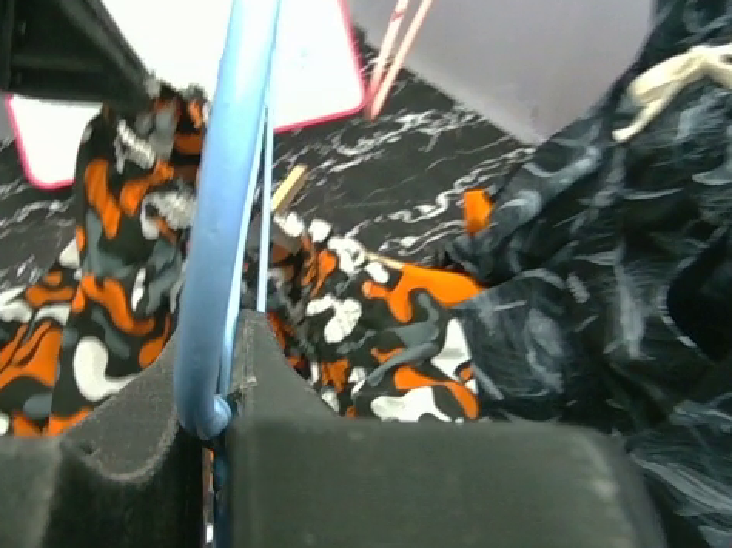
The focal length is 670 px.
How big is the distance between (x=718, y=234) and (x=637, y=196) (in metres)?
0.100

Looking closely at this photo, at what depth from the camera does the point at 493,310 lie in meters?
0.600

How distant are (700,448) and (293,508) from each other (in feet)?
1.341

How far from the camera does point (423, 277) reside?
0.639 m

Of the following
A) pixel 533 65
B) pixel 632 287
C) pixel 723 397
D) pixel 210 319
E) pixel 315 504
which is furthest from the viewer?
pixel 533 65

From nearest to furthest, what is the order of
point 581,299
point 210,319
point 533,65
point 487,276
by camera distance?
point 210,319, point 581,299, point 487,276, point 533,65

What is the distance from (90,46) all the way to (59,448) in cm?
33.7

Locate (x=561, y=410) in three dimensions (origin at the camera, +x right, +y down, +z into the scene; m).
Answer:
(0.151, 0.107, 0.562)

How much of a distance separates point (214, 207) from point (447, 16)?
0.959m

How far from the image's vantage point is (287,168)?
2.655 ft

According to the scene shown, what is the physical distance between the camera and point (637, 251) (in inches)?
18.37

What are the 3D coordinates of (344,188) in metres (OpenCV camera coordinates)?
(-0.028, -0.102, 0.796)

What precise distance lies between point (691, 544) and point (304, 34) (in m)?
0.642

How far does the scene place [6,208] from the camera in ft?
2.306

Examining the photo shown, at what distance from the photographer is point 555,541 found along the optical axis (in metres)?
0.033

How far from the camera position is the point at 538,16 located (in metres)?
0.850

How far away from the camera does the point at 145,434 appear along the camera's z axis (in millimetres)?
75

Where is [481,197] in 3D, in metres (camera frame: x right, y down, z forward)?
(0.118, -0.081, 0.727)

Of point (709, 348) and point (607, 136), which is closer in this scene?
point (709, 348)

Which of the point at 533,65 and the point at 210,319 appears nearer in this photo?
the point at 210,319

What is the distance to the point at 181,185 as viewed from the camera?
0.390 meters

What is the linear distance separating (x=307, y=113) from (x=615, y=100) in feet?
1.110

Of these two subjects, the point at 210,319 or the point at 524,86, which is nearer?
the point at 210,319
